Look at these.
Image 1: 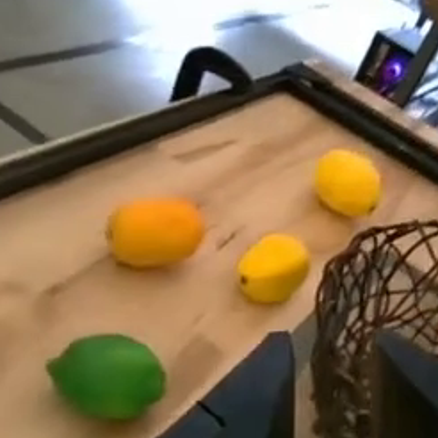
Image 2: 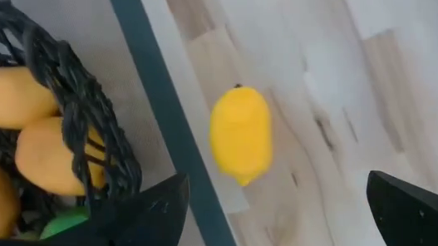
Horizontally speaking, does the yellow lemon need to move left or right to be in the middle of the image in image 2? right
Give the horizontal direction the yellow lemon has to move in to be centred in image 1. left
